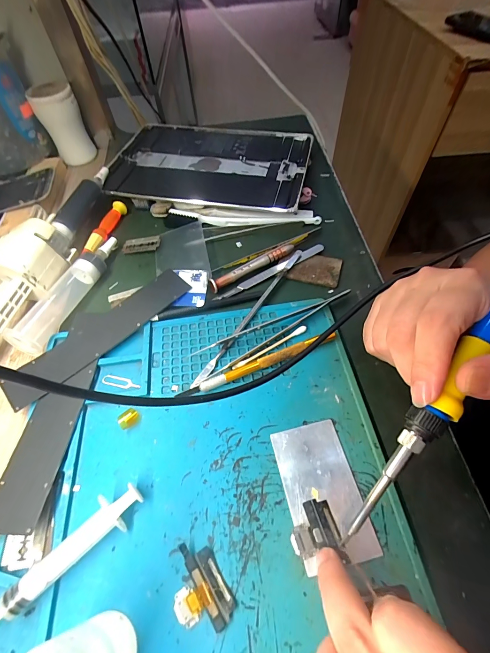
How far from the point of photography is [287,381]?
0.774ft

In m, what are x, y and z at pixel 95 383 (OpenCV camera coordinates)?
(-0.119, 0.046, 0.240)

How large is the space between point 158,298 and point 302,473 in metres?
0.190

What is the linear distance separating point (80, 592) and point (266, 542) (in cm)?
11.0

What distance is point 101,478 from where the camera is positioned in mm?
205

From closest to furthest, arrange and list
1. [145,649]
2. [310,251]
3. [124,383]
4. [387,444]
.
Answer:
[145,649]
[387,444]
[124,383]
[310,251]

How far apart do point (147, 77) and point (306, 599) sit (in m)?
1.179

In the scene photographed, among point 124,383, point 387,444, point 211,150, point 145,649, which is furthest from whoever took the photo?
point 211,150

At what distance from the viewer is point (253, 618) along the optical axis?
0.163 metres

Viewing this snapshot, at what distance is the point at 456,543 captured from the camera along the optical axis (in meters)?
0.177

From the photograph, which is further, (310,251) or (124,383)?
(310,251)

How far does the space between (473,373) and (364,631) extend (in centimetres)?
12.1

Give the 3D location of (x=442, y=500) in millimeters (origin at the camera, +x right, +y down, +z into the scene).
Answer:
(122, 108, 187)

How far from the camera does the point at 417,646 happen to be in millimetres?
103

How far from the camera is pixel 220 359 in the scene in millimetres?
249

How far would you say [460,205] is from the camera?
3.532ft

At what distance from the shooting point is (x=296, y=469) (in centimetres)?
20.0

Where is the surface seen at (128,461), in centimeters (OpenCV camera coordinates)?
(-8.1, 9.4, 21.1)

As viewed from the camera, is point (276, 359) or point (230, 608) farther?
point (276, 359)

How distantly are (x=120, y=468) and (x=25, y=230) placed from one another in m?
0.230

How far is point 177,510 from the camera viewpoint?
193 millimetres

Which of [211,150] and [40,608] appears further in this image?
[211,150]

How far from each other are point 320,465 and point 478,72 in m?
0.668
